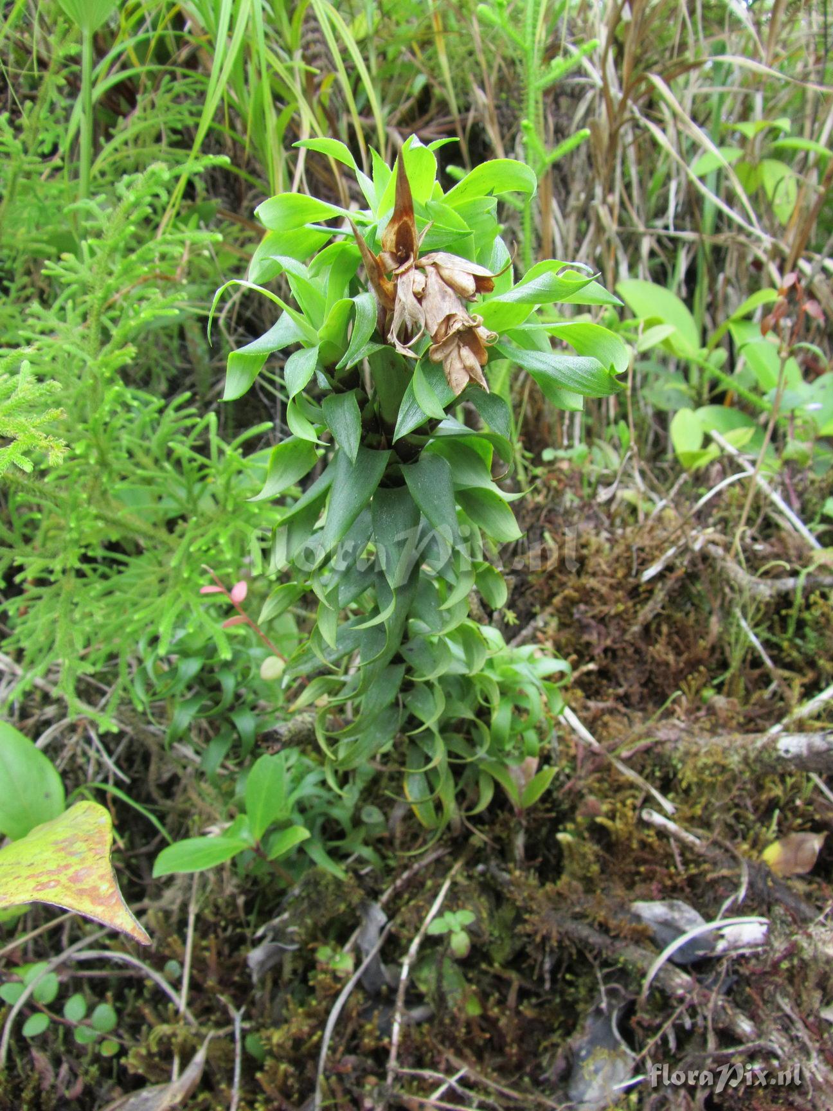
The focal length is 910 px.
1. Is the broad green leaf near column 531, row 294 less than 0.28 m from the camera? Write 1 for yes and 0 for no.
0
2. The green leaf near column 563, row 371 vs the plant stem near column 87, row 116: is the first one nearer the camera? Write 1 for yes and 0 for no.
1
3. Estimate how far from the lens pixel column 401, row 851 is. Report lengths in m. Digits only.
0.713
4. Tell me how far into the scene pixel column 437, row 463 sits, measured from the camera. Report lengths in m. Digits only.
0.487
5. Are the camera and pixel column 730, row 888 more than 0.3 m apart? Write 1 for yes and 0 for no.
1
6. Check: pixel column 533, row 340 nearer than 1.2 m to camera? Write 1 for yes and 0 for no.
1
